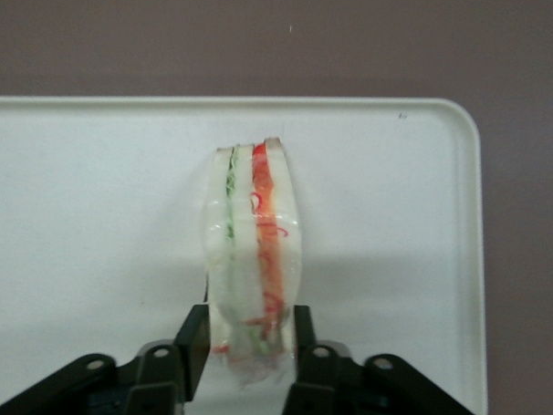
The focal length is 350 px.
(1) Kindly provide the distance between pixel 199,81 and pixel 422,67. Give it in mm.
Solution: It comes to 168 mm.
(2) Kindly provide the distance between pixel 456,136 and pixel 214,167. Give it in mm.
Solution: It comes to 185 mm.
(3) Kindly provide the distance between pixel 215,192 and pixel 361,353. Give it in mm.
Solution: It comes to 164 mm.
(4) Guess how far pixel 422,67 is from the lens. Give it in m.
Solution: Somewhere near 0.269 m.
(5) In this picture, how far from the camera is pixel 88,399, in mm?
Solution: 99 mm or so.
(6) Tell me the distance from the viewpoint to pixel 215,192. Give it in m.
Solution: Roughly 0.189 m from the viewpoint.
